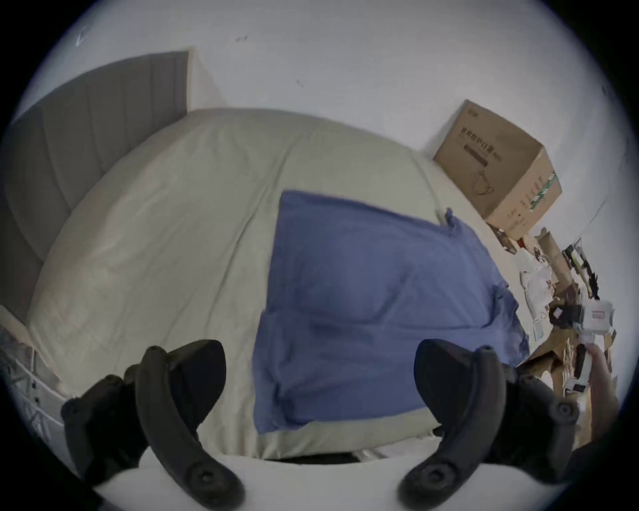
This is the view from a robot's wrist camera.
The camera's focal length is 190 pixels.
distance from camera to the spot at (x=242, y=349)? No need to be exact. 8 inches
Which is at a greater distance from the camera, the spot at (x=350, y=291) or the spot at (x=359, y=396)? The spot at (x=350, y=291)
Checking: how far is the spot at (x=329, y=266) from the spot at (x=242, y=349)? No need to be exact. 7 inches
How far into the scene is the spot at (x=329, y=266), counting from the camera? No need to be exact. 11 inches
Let me know the depth of the spot at (x=201, y=269). No need to be exact. 9 inches
At what distance from the camera does the spot at (x=441, y=146) appear? No need to be exact. 36 inches
